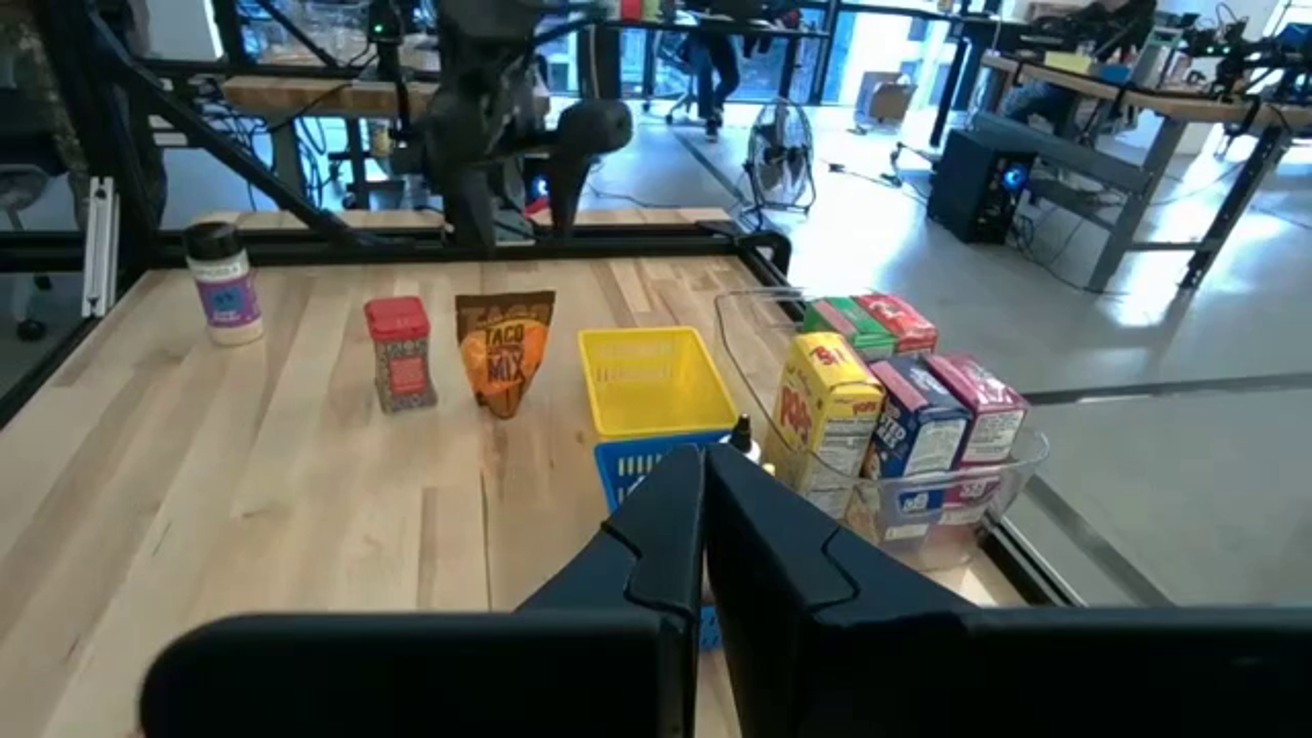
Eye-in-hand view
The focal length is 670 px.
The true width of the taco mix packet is 6.8 cm.
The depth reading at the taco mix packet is 54.5 cm.
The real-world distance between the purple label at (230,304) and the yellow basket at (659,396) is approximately 40.9 cm.
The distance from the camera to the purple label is 62.1 cm.
